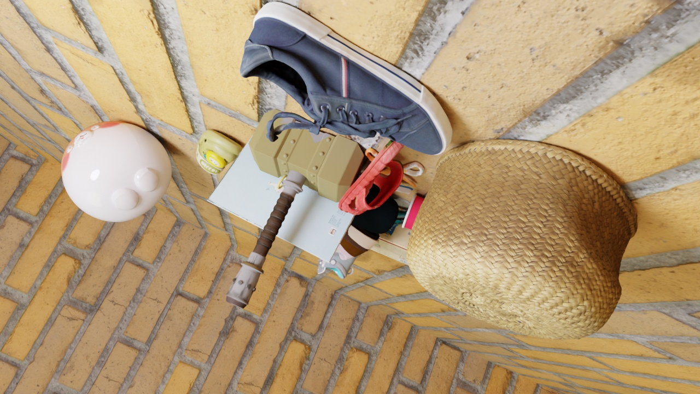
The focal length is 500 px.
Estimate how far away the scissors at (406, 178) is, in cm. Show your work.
Edge pixels: (365, 151), (414, 188)
Real size parallel to the image plane ≈ 10.7 cm
Size in the image = √((414 - 365)² + (188 - 151)²) = 61 px
Distance = focal length · real size / size in the image = 500 · 10.7 / 61 = 87.7 cm
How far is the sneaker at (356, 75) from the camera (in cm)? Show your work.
Edge pixels: (249, 34), (445, 151)
Real size parallel to the image plane ≈ 28.5 cm
Size in the image = √((445 - 249)² + (151 - 34)²) = 228 px
Distance = focal length · real size / size in the image = 500 · 28.5 / 228 = 62.5 cm
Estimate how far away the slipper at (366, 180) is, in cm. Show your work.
Edge pixels: (401, 144), (346, 212)
Real size parallel to the image plane ≈ 14.2 cm
Size in the image = √((401 - 346)² + (212 - 144)²) = 87 px
Distance = focal length · real size / size in the image = 500 · 14.2 / 87 = 81.6 cm
